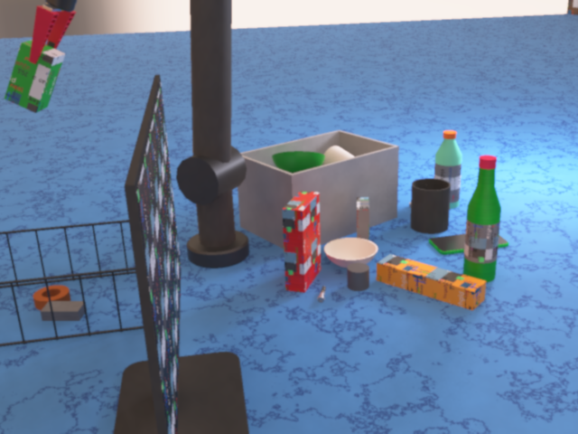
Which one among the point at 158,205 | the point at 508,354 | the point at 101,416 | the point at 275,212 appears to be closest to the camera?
the point at 158,205

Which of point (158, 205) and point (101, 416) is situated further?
point (101, 416)

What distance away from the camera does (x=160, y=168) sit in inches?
32.38

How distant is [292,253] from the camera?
3.865 ft

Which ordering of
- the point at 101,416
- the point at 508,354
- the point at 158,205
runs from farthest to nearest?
the point at 508,354, the point at 101,416, the point at 158,205

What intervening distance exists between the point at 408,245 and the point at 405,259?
0.509 feet

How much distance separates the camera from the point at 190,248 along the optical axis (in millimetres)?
1323

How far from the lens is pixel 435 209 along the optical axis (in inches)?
55.27

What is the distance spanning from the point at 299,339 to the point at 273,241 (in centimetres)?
38.3

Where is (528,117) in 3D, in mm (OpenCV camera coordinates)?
(874, -364, 2382)

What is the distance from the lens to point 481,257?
1188 millimetres

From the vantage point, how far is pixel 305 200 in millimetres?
1187

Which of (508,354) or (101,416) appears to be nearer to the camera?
(101,416)

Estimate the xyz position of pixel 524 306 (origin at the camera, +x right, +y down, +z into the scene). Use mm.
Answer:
(404, 153, 1122)

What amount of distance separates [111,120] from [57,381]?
1.696 m

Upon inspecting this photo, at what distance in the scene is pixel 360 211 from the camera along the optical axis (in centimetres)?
133.1

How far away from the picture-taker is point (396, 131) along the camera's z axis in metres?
2.249

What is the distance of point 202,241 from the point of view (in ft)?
4.349

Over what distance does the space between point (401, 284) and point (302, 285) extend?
17.9 centimetres

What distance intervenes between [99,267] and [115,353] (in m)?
0.281

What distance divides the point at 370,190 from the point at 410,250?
16.9 cm

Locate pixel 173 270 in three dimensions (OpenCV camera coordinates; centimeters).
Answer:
(-15.7, 7.4, 91.6)
